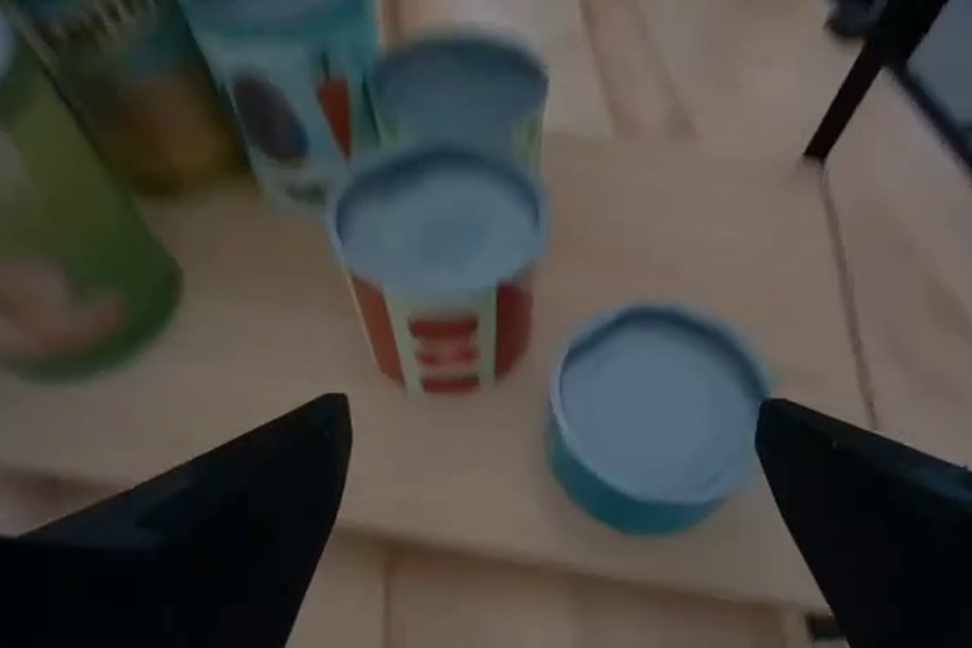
With respect to the gripper tips, the lateral displacement of the teal can seen at <657, 417> is 33 millimeters to the right.
